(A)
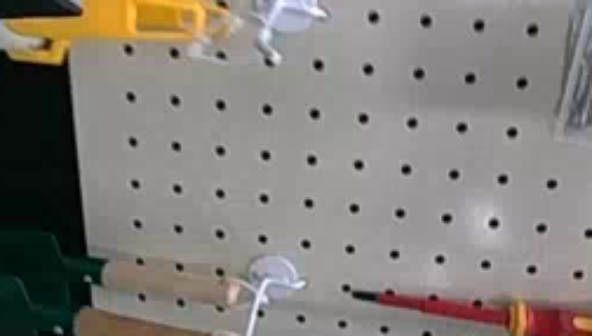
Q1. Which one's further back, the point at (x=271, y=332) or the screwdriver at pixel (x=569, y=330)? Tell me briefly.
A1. It would be the point at (x=271, y=332).

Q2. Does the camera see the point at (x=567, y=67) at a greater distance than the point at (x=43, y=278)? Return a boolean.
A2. False

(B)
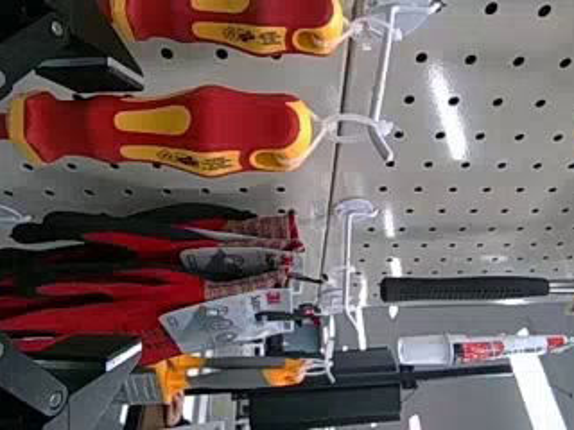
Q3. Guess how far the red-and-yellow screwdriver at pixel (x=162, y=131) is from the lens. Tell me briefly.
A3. The red-and-yellow screwdriver at pixel (x=162, y=131) sits about 13.2 centimeters away.

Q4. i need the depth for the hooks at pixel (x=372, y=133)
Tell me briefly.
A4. Depth: 14.3 centimeters.

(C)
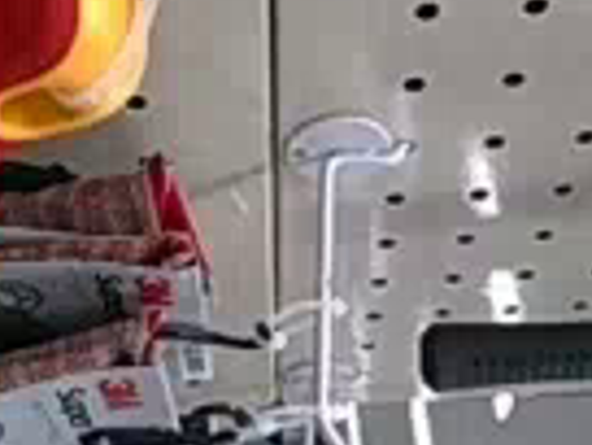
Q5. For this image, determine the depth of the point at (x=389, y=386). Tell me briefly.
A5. 47.5 centimeters or so.

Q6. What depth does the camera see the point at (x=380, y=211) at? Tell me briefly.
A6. I'd say 34.1 centimeters.

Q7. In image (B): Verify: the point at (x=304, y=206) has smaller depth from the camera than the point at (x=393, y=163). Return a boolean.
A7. False

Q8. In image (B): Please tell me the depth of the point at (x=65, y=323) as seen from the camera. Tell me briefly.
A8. Roughly 25.5 centimeters from the viewpoint.

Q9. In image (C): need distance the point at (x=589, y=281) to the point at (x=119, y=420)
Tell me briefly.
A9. Just about 22.6 centimeters.

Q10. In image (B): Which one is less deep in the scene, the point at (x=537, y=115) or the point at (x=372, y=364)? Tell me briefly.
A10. Closer: the point at (x=537, y=115)

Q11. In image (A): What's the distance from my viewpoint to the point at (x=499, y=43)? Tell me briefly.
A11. Depth: 27.9 centimeters.

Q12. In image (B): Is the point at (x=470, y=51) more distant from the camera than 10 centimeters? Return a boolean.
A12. True

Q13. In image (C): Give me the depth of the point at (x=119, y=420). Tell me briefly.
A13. I'd say 24.8 centimeters.

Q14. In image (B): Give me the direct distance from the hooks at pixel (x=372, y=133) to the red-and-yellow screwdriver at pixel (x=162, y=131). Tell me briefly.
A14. Somewhere around 7.4 centimeters.

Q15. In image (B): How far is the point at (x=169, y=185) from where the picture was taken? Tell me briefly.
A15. 30.5 centimeters, roughly.

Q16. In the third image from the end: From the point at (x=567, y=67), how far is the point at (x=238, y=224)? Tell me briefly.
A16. About 21.8 centimeters.

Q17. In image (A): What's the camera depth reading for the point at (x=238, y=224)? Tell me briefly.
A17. 33.8 centimeters, roughly.

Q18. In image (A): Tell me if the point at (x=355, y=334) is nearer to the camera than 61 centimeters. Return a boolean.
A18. True

